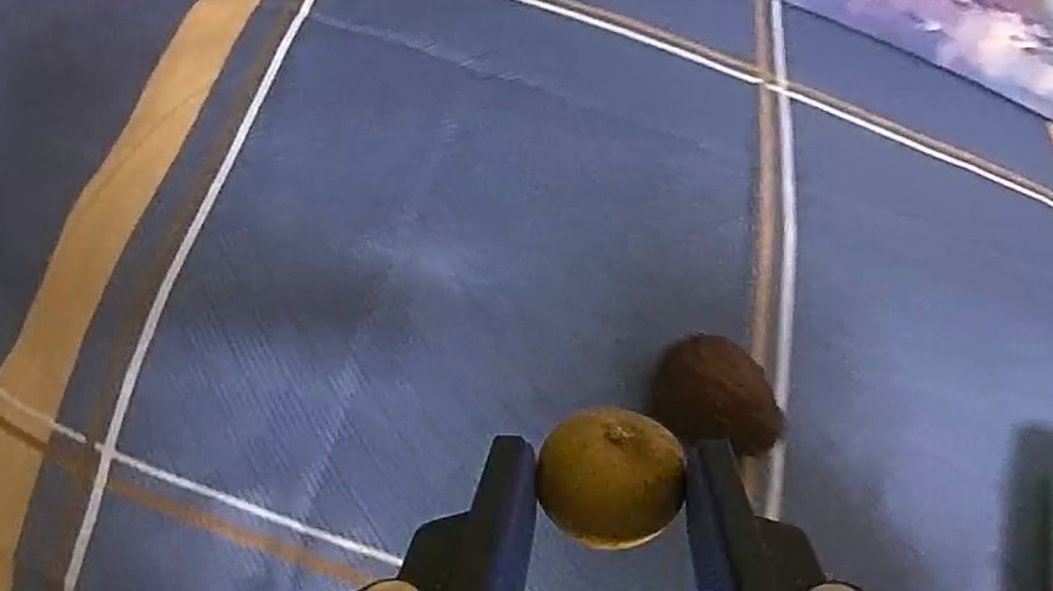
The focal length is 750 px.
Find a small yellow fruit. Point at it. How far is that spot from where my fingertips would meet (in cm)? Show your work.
Where the fingertips would meet: pixel (598, 454), depth ~ 13.1 cm
Small yellow fruit: pixel (605, 467), depth ~ 11.6 cm
Forward = object depth - fingertip depth = 11.6 - 13.1 = -1.5 cm
Right of the fingertips ~ 0.1 cm
Down from the fingertips ~ -0.2 cm
Distance = sqrt(forward**2 + right**2 + down**2) = sqrt((-1.5)**2 + 0.1**2 + (-0.2)**2) = 1.5 cm
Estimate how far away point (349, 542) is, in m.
0.183
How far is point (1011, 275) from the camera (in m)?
0.302
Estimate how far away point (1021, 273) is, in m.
0.305
